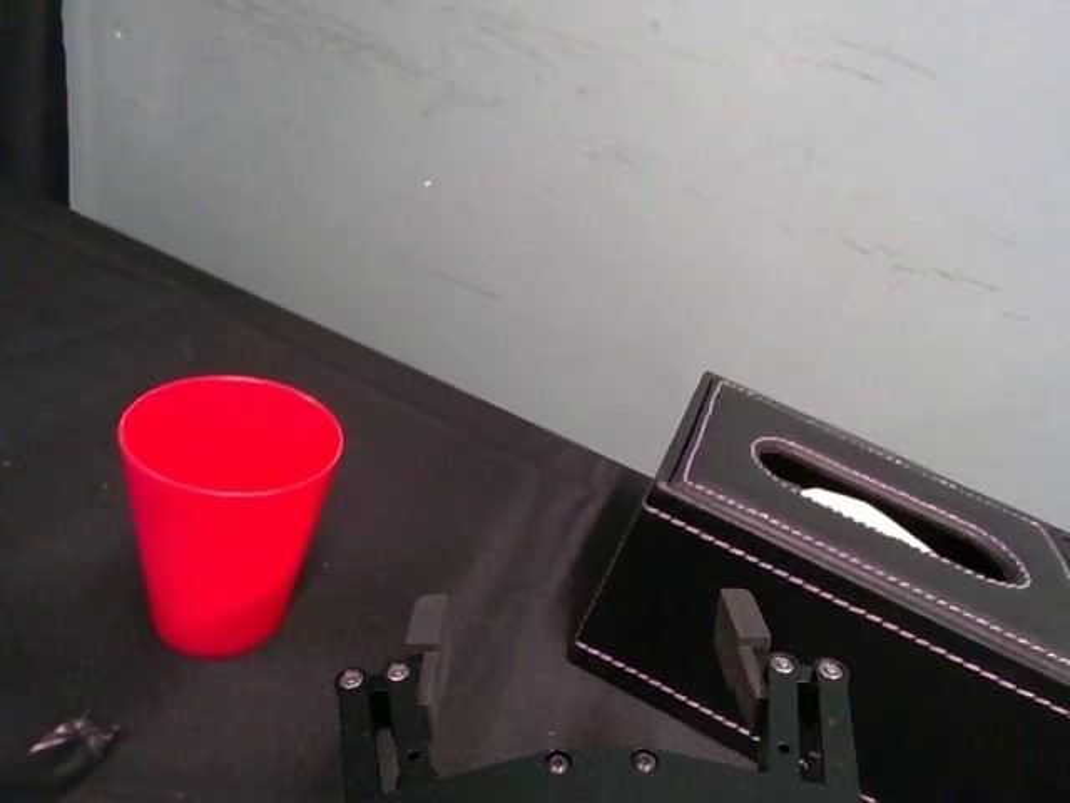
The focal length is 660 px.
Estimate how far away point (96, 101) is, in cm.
76.7
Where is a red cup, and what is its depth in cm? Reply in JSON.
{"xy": [231, 511], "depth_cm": 18.2}
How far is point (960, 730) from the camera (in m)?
0.23
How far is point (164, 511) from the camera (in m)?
0.18
